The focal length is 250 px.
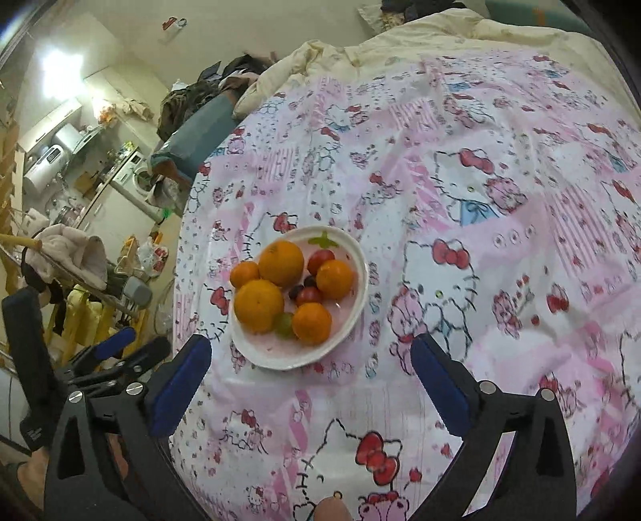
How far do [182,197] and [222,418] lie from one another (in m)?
0.769

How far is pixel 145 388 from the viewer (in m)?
0.062

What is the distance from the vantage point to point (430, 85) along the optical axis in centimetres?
35.8

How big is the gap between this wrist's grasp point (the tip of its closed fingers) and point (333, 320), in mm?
151

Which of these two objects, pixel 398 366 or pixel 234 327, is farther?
pixel 234 327

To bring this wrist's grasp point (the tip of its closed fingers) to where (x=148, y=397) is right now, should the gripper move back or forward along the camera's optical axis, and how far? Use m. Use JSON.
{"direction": "back", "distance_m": 0.070}

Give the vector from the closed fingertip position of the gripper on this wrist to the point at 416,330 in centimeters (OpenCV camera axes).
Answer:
(9.7, 2.2, 8.0)

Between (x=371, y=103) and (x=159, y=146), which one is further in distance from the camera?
(x=159, y=146)

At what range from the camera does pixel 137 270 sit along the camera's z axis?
5.710ft

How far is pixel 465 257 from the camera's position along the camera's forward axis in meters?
0.219

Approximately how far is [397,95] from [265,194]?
34.1 cm

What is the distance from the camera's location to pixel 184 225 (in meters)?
0.495

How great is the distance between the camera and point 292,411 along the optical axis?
0.791 feet

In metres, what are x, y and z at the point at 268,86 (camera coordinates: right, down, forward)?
(-0.157, -0.665, 0.728)

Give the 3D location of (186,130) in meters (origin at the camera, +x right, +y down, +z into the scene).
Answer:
(-0.325, -0.357, 0.516)

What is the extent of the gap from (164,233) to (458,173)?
8.334 feet

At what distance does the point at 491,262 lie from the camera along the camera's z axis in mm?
203

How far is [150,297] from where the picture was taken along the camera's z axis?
1.657 meters

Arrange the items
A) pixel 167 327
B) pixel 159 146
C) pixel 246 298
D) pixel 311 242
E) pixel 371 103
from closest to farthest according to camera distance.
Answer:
1. pixel 246 298
2. pixel 311 242
3. pixel 371 103
4. pixel 159 146
5. pixel 167 327

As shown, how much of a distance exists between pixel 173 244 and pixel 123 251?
501 mm

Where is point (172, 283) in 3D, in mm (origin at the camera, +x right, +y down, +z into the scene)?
(-968, 114, 1545)

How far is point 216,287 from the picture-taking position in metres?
0.377

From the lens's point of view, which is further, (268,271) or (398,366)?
(268,271)

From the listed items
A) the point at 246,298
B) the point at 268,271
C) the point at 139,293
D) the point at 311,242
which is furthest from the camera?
the point at 139,293

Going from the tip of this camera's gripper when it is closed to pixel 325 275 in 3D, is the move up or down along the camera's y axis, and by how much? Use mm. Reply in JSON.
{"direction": "up", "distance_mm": 27}

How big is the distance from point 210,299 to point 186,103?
2.661 feet

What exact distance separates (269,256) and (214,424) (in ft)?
0.790
